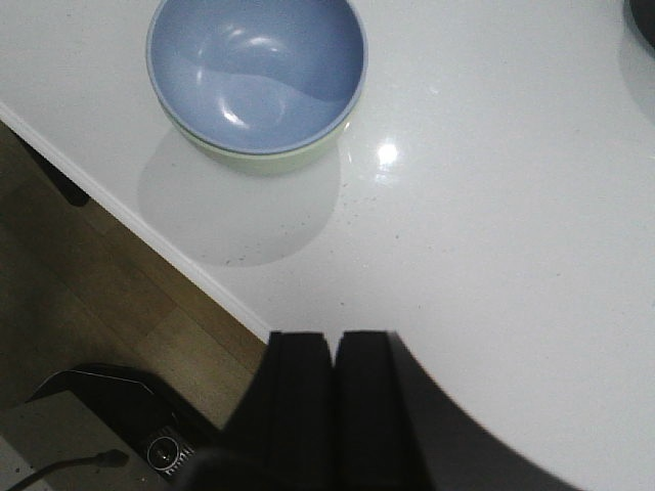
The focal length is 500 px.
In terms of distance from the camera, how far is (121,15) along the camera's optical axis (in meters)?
0.411

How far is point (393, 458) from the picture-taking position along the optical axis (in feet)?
0.254

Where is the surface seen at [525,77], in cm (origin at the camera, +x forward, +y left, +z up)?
(40.8, -16.2, 12.6)

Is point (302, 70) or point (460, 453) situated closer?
point (460, 453)

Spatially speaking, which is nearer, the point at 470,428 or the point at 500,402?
the point at 470,428

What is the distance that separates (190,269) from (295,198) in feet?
0.282

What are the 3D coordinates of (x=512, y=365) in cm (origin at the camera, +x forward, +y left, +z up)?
(31.8, -11.8, -8.3)

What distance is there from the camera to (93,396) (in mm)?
962

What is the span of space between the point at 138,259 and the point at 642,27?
3.638 ft

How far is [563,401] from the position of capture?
1.020ft

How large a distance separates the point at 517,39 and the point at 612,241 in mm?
186

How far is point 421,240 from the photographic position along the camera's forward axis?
1.139 feet

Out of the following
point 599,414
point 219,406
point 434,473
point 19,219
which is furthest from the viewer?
point 19,219

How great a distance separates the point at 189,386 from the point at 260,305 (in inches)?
35.43

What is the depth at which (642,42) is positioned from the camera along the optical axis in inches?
16.91

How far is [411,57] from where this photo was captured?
410 millimetres

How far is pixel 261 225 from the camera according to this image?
346mm

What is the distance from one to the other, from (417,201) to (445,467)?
29.8 centimetres

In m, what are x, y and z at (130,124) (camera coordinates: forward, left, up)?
(0.373, 0.142, 0.080)

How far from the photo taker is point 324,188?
1.179 feet

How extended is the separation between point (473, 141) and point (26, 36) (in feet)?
1.172

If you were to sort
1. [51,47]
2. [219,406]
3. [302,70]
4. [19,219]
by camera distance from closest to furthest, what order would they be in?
[302,70] → [51,47] → [219,406] → [19,219]

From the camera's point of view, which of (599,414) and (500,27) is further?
(500,27)
